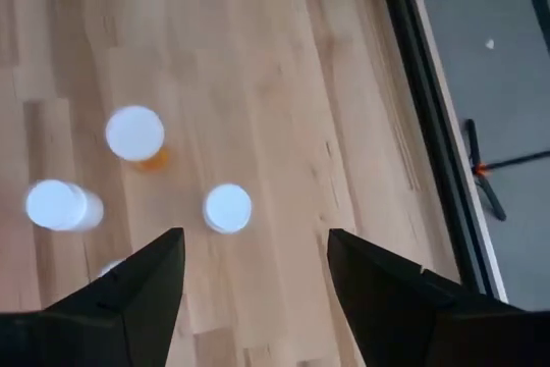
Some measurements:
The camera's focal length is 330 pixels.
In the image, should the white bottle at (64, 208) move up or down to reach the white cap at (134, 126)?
up

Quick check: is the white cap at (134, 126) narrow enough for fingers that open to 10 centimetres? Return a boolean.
true

